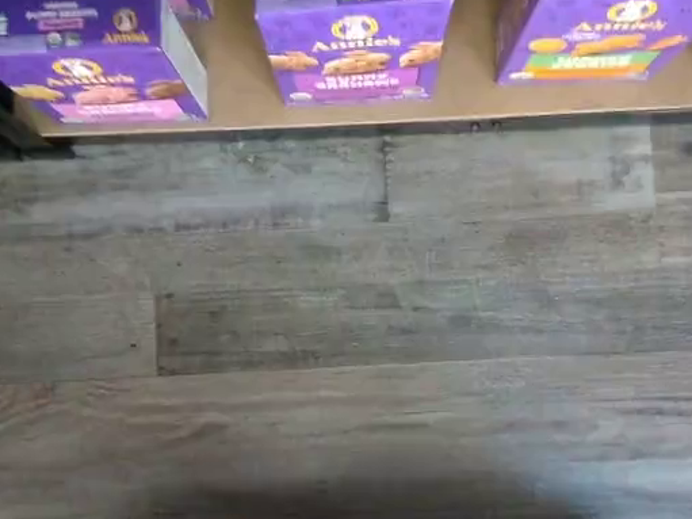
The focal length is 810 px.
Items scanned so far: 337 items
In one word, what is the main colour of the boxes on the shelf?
Purple
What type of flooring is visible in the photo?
The flooring consists of greyish planks with a wood-grain appearance.
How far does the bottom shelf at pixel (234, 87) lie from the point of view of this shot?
77.6 centimetres.
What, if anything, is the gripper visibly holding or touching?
Nothing visible
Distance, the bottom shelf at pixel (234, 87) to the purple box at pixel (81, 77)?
18.1 centimetres.
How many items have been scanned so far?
337 items
